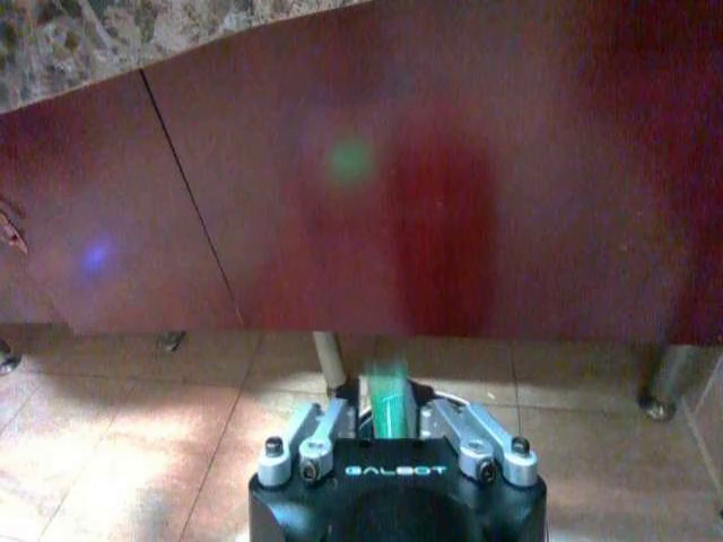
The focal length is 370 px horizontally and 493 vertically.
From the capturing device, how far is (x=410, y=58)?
1.243 feet

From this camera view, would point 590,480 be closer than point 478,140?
No

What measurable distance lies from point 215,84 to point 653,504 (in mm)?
792

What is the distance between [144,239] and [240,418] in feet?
1.234

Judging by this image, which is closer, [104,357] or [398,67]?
[398,67]

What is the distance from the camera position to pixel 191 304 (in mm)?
654

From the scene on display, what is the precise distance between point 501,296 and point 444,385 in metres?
0.310

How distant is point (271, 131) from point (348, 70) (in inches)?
4.58

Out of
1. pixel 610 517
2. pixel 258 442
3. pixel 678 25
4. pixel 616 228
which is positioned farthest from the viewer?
pixel 258 442

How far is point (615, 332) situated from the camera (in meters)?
0.508

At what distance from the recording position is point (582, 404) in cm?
69.9

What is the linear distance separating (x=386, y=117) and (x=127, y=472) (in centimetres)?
81.0

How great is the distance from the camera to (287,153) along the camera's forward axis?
1.522ft

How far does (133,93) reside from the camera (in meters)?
0.470

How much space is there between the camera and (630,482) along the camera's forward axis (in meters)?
0.608

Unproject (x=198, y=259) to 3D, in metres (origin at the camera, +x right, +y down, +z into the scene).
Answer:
(-0.269, -0.022, 0.594)

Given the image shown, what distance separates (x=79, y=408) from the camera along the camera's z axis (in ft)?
3.073

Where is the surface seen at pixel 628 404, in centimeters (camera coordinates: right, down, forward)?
(48.9, 17.8, 67.8)

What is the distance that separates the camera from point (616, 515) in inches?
23.08

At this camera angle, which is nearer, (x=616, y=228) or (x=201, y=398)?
(x=616, y=228)

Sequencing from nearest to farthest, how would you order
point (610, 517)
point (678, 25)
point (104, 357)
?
point (678, 25), point (610, 517), point (104, 357)

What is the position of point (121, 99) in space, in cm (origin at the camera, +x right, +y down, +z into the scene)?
(-31.9, -17.4, 48.0)

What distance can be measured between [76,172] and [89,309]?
10.47 inches
